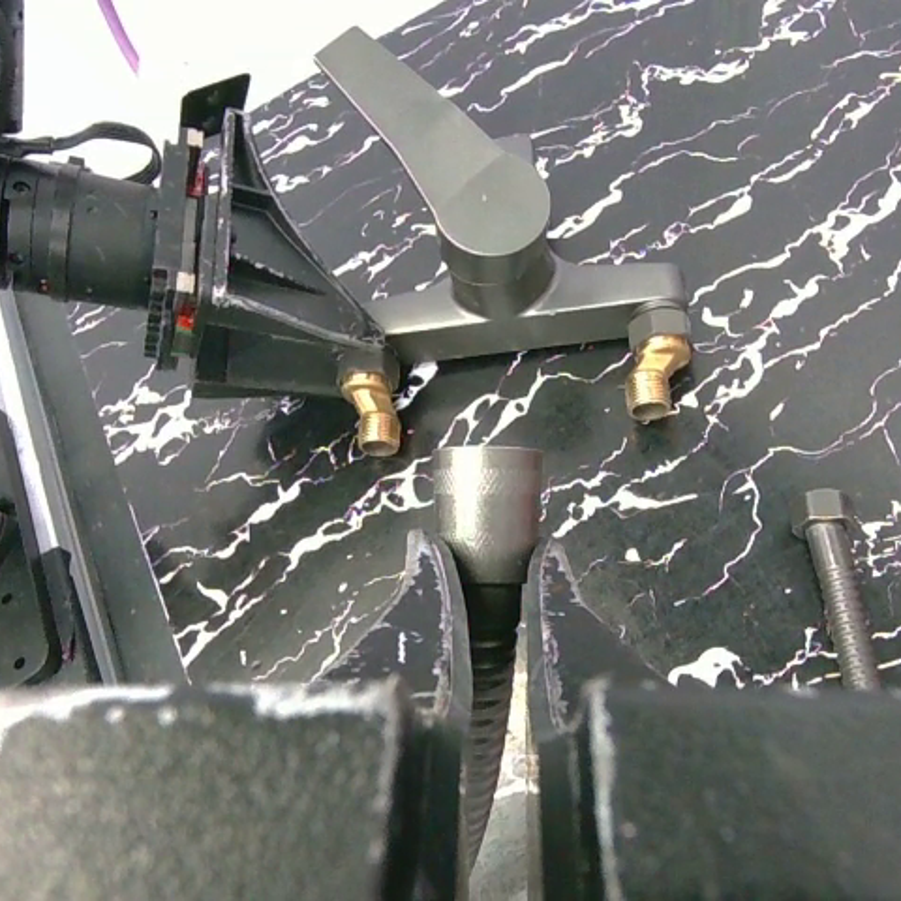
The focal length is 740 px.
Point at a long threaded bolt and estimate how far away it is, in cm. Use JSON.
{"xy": [824, 511], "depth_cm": 28.3}
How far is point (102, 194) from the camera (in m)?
0.31
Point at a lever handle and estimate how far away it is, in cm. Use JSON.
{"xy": [487, 196], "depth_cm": 31.2}
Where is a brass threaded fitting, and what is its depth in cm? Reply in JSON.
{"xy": [665, 355], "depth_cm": 33.5}
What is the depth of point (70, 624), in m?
0.36
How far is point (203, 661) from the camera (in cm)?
33.6
